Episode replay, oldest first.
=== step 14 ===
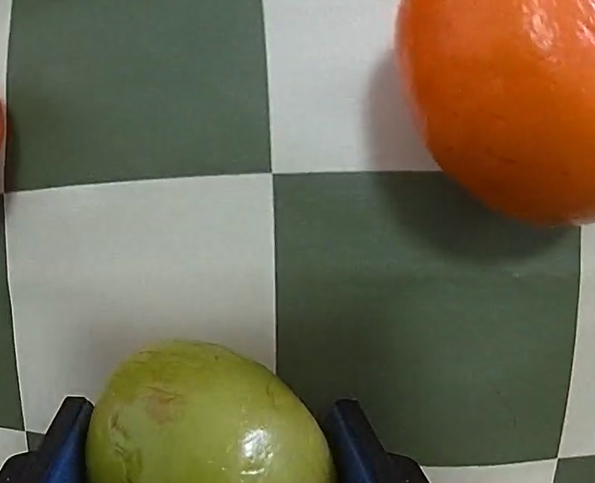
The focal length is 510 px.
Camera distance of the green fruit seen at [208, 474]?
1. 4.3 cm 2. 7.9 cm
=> 2
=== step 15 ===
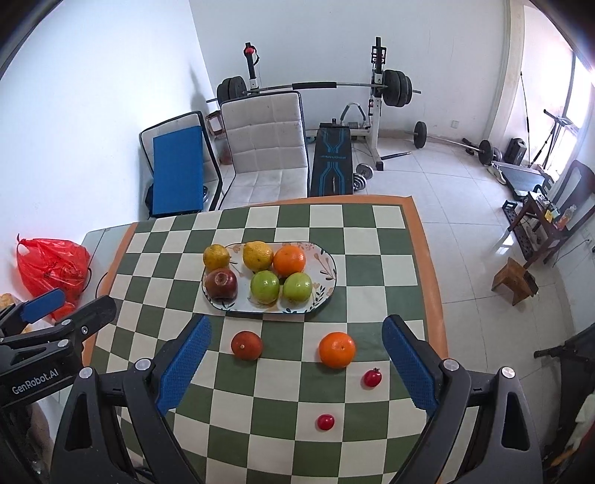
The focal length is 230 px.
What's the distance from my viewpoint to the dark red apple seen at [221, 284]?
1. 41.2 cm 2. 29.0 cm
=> 1
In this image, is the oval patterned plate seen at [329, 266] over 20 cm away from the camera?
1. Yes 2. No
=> 1
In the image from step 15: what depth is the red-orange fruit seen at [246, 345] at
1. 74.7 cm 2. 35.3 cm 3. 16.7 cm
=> 2
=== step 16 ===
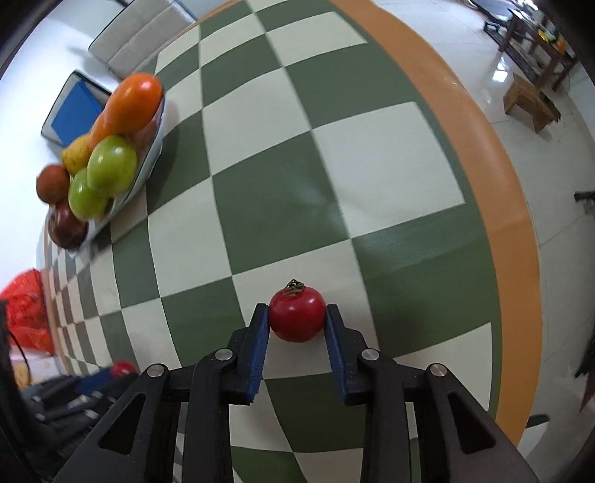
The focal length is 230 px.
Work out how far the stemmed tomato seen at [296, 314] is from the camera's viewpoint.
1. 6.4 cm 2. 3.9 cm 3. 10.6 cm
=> 3
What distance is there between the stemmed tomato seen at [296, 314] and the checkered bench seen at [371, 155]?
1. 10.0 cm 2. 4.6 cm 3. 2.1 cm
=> 1
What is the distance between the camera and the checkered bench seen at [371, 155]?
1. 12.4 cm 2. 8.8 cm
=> 1
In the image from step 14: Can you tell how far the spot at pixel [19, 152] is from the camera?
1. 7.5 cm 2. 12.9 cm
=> 2
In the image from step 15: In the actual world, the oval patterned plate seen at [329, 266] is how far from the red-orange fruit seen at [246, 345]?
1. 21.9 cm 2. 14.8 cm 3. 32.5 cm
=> 1
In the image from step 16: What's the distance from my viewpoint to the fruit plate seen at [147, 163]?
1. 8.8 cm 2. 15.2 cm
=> 2
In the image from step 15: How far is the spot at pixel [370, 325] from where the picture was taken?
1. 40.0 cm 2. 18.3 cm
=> 1
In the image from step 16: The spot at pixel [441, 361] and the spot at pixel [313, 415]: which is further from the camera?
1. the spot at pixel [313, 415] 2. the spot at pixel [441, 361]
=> 1
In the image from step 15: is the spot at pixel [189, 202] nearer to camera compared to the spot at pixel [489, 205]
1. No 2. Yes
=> 2
